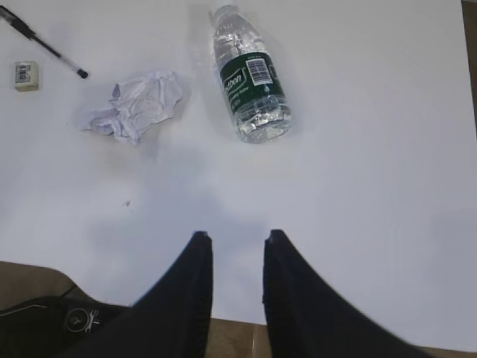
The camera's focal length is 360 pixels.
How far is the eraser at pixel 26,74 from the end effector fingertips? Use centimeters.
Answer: around 39.7 cm
